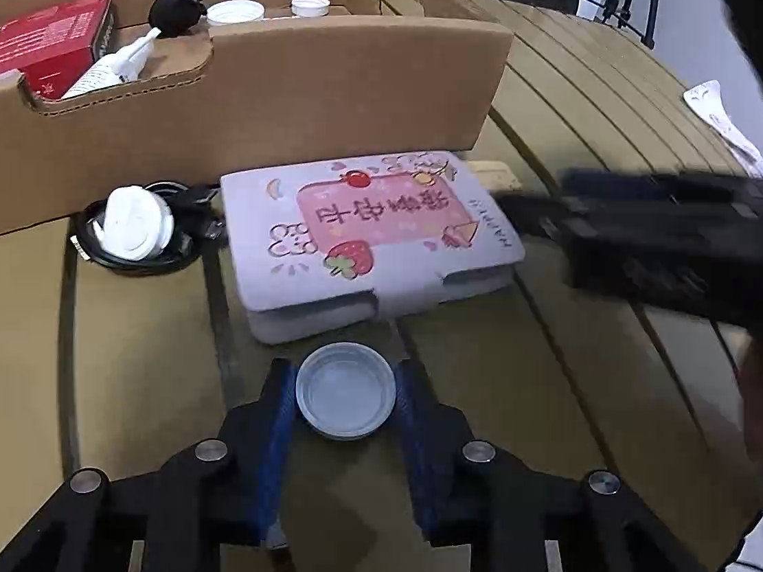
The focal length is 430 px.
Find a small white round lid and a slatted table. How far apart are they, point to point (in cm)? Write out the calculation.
Small white round lid: pixel (345, 400), depth ≈ 12.0 cm
Slatted table: pixel (3, 376), depth ≈ 11.3 cm
Difference across the image ≈ 12.4 cm
Depth difference = 12.0 − 11.3 = 0.7 cm
Straight-line distance = √(difference across the image² + depth difference²) = √(12.4² + 0.7²) = 12.4 cm
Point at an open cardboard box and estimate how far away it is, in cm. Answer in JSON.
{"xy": [183, 129], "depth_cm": 14.6}
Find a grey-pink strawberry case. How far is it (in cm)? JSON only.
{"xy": [367, 233], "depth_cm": 14.3}
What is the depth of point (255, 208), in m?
0.147
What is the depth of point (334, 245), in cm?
13.8
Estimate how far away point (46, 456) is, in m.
0.101
